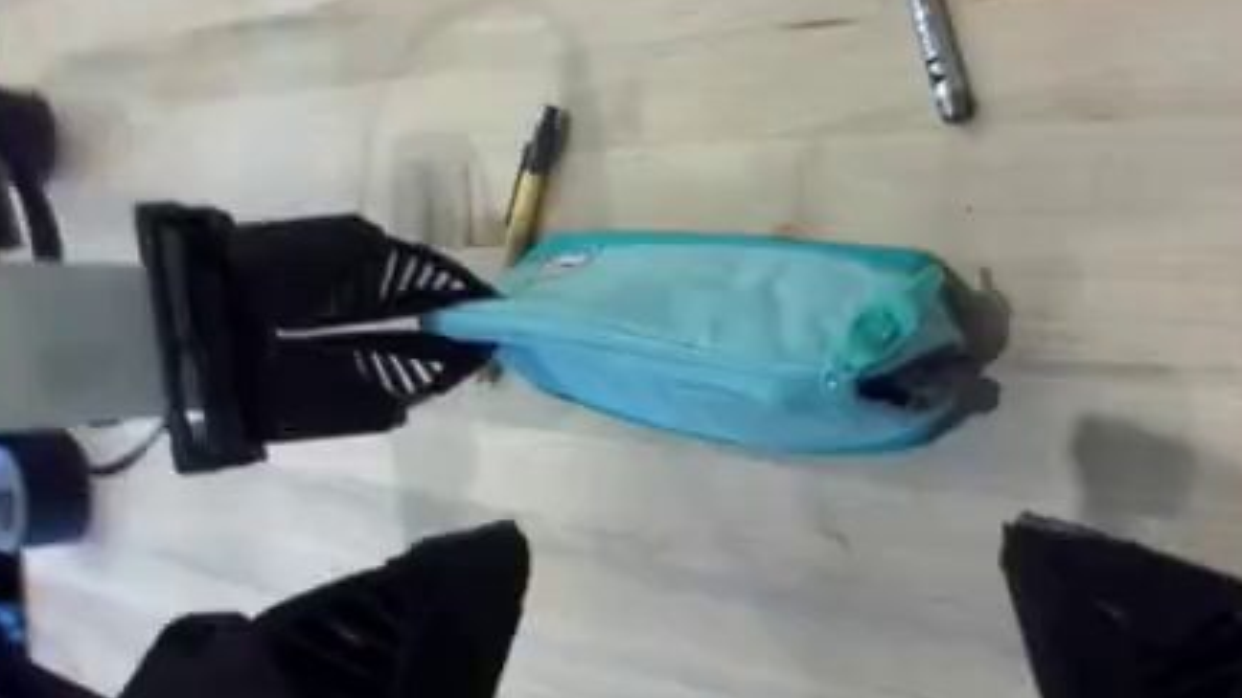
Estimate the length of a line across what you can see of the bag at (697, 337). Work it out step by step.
Real span ≈ 21.1 cm
Endpoints: (433, 315), (963, 361)
Span in pixels = √((963 − 433)² + (361 − 315)²) = 532 px
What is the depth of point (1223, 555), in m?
0.362
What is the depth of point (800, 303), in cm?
35.4
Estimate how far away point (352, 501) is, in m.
0.644
